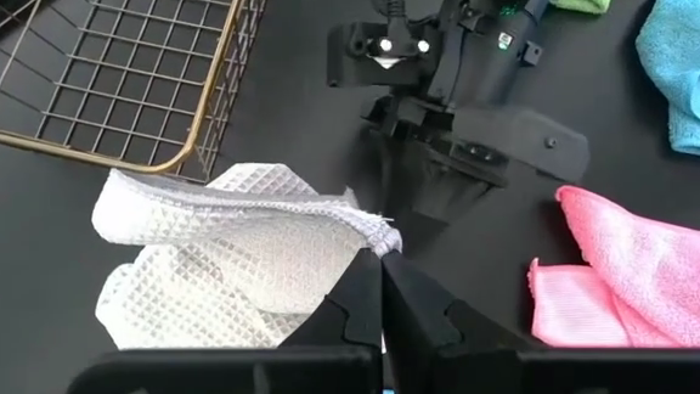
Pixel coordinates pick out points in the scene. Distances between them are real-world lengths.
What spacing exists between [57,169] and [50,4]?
163mm

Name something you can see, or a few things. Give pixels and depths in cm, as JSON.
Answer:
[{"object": "white-grey towel", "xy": [225, 258], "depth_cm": 29.0}]

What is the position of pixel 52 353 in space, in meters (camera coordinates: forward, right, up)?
(0.287, -0.223, -0.117)

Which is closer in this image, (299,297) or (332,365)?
(332,365)

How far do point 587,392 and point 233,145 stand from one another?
0.326 metres

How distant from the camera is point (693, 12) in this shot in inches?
13.54

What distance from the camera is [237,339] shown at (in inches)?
11.28

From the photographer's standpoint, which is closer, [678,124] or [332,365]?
[332,365]

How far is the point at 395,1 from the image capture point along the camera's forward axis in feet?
0.727

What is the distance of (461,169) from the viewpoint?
0.706ft

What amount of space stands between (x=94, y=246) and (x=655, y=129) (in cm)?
48.6

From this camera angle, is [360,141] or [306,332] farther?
[360,141]

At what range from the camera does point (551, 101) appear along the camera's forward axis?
35.2 centimetres

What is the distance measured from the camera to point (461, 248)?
12.45 inches

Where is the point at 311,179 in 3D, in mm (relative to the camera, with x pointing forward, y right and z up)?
(327, -32, 15)

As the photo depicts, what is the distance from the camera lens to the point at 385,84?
0.225 metres

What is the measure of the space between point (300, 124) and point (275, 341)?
0.579ft

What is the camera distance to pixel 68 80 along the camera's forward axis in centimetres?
34.1
